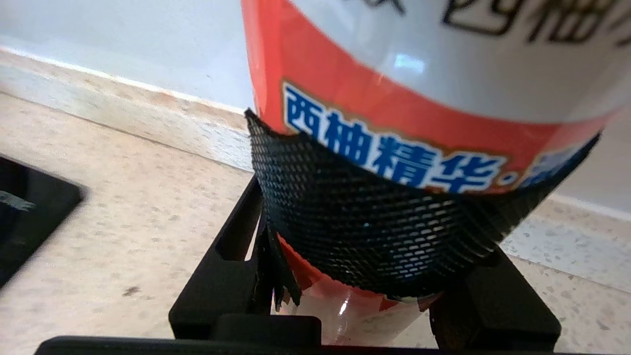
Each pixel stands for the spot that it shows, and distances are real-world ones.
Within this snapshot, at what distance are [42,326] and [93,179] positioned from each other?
96mm

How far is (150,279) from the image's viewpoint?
178 millimetres

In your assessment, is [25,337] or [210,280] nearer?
[210,280]

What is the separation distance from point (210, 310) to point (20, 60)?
0.997ft

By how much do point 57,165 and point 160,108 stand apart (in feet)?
0.27

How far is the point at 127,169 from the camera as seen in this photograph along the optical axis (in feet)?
0.73

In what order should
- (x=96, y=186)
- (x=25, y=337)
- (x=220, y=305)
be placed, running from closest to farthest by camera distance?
(x=220, y=305) → (x=25, y=337) → (x=96, y=186)

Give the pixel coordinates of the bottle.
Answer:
(424, 98)

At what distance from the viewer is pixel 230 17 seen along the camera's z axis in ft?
0.58

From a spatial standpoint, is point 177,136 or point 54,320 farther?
point 177,136

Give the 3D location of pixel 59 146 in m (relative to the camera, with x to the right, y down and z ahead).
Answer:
(-0.194, -0.026, 0.238)

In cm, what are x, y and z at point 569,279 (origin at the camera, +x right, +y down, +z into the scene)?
(14.2, 5.6, 17.7)

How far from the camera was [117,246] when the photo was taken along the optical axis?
19.0cm

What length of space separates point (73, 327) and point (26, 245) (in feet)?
0.22

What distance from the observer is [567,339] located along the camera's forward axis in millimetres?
160

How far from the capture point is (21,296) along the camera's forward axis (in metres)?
0.17

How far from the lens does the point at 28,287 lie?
0.573ft

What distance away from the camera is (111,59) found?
0.772 feet
